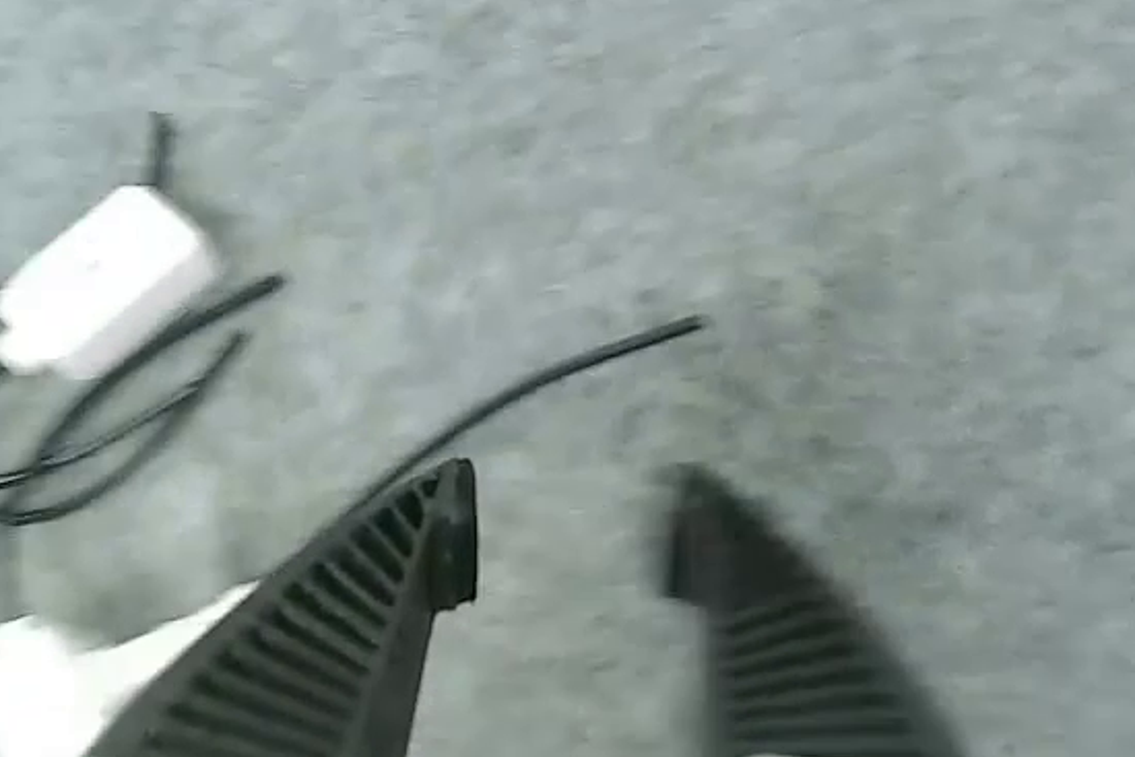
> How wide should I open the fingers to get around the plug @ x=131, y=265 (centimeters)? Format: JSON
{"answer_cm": 3.5}
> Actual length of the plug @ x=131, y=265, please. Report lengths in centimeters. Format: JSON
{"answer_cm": 5.8}
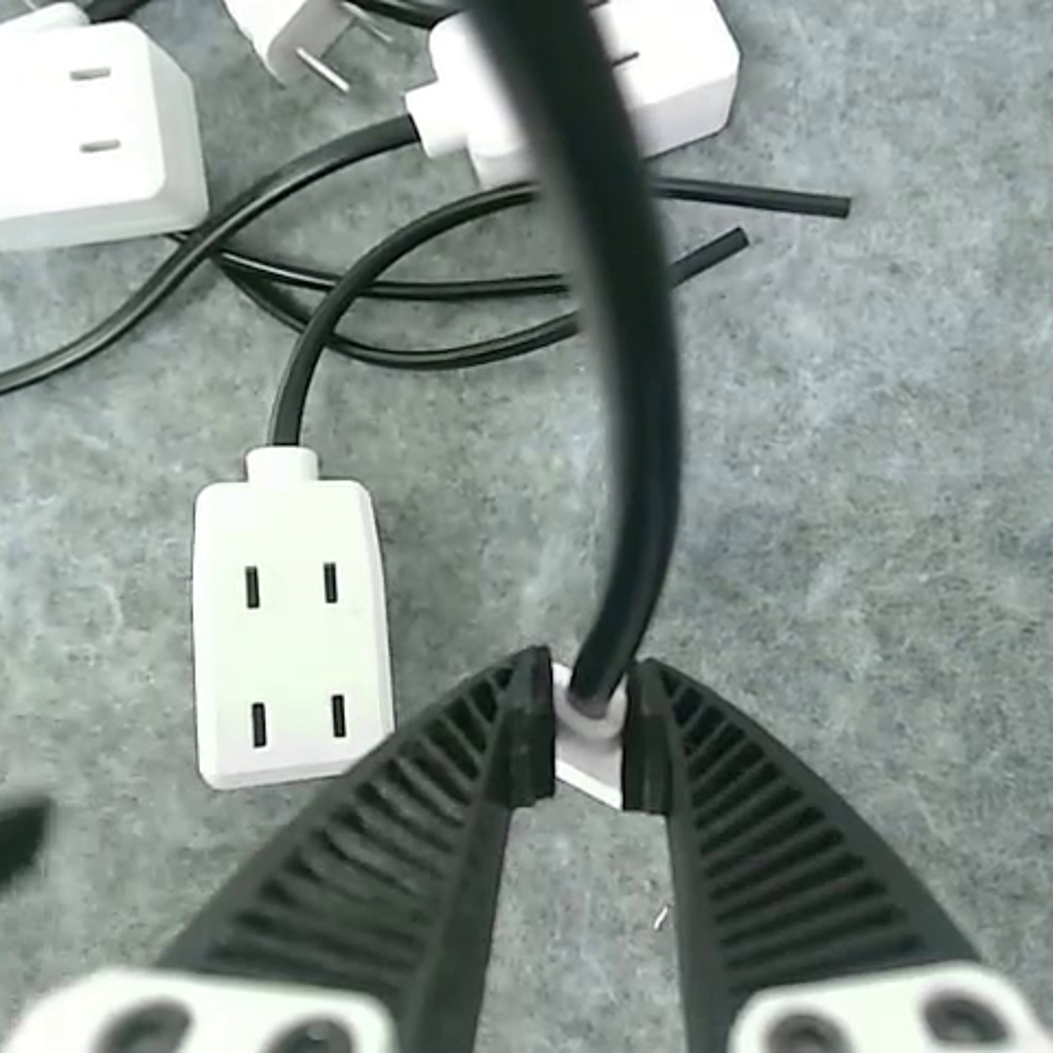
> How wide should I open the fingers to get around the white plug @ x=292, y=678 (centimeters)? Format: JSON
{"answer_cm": 3.1}
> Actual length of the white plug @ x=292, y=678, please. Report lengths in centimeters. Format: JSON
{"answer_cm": 5.8}
